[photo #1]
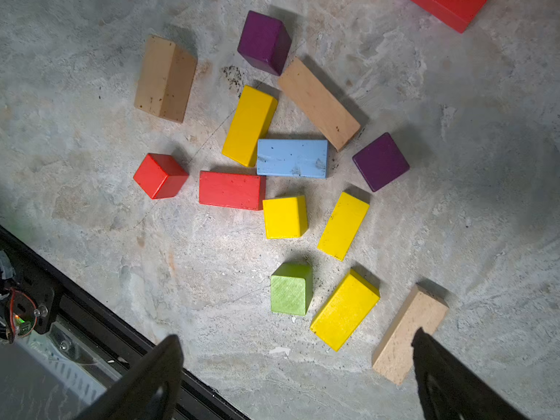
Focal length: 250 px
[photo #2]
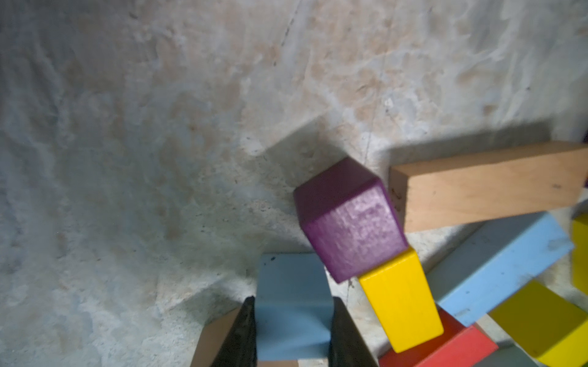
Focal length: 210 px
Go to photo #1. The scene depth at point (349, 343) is 0.223 metres.
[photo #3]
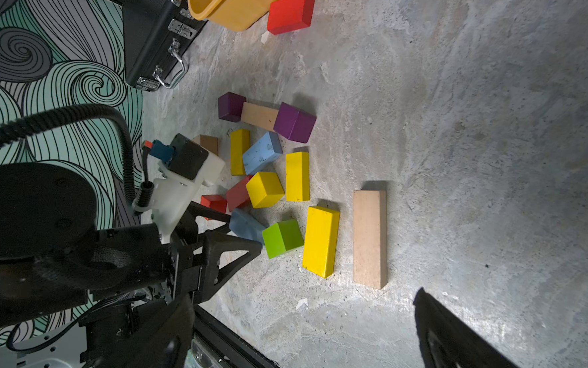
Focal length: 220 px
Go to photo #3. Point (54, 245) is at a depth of 0.131 metres.
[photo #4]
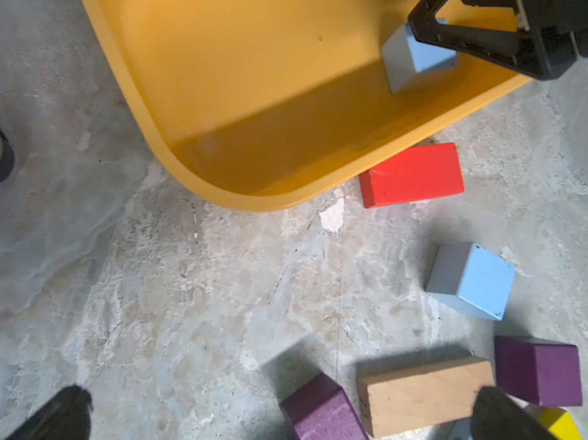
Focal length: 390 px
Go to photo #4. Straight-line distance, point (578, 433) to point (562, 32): 0.215 metres.
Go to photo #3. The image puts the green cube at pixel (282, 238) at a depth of 0.236 metres.
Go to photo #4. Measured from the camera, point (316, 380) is 0.211 metres away.
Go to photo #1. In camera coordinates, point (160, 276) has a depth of 0.276 metres.
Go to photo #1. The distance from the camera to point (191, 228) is 0.259 metres.
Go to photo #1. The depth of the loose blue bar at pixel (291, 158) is 0.206 metres.
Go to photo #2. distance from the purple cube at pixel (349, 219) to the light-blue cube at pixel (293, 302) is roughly 0.038 metres
